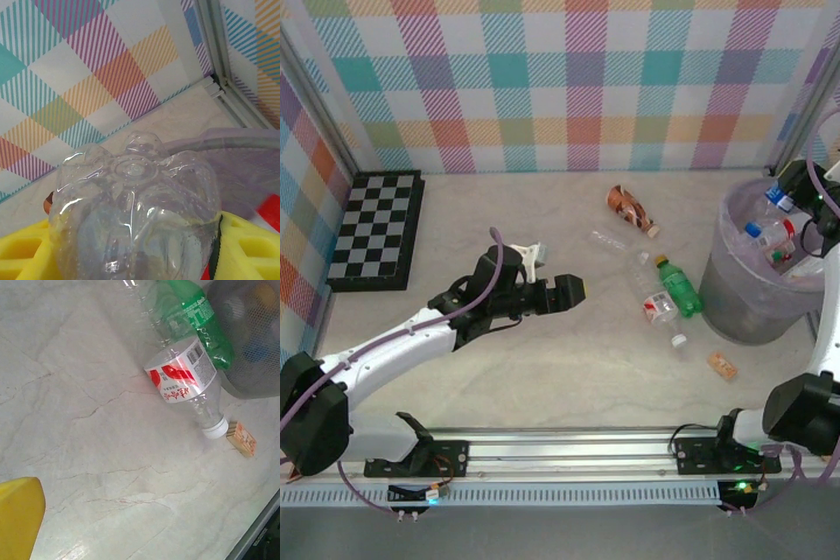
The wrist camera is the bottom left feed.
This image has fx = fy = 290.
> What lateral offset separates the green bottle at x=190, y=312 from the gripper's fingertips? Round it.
right by 2 centimeters
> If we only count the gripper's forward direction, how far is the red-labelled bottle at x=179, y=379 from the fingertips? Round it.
21 centimeters
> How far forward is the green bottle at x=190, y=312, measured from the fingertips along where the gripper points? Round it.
27 centimeters
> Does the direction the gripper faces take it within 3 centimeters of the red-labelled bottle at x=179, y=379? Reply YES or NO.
NO
